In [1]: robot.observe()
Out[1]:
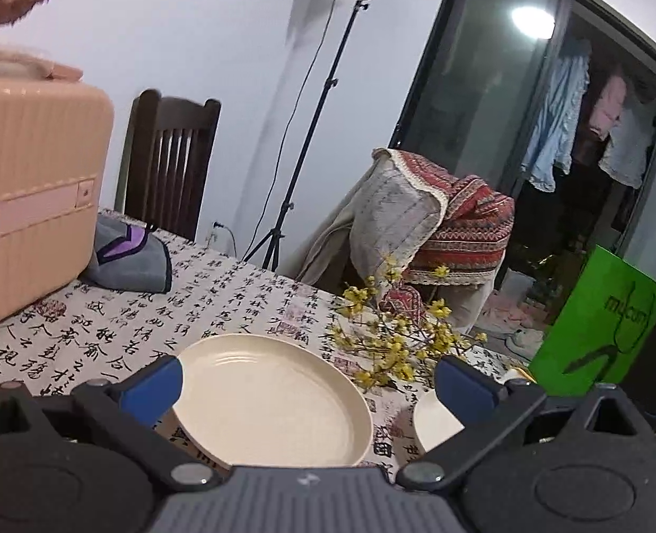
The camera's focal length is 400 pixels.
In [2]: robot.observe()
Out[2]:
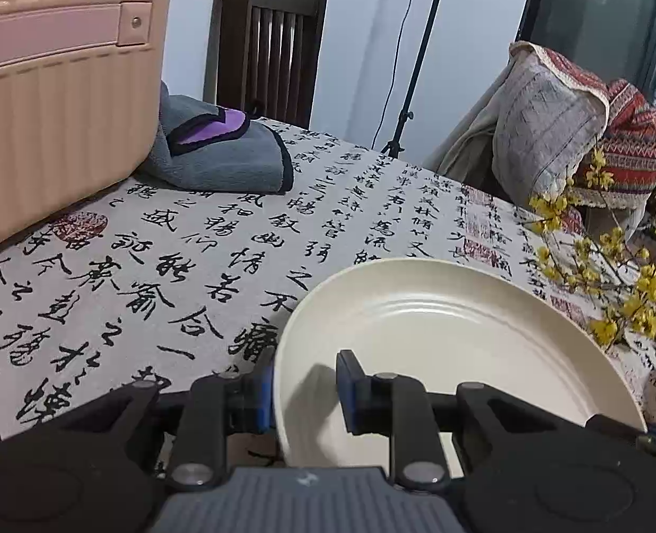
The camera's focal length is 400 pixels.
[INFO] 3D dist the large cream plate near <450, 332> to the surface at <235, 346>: 0.12 meters.
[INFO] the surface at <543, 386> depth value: 0.19 meters.
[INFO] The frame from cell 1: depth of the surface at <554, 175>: 2.67 meters.
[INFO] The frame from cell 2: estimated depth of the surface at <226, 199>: 0.29 meters.
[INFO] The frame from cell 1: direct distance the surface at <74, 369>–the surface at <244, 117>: 1.34 meters.
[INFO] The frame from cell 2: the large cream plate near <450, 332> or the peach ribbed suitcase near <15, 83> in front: The peach ribbed suitcase.
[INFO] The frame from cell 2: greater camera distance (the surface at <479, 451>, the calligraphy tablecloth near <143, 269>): The calligraphy tablecloth near <143, 269>.
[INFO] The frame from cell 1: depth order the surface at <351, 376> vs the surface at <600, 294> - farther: The surface at <600, 294>.
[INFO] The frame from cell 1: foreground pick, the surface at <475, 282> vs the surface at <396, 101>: The surface at <475, 282>.
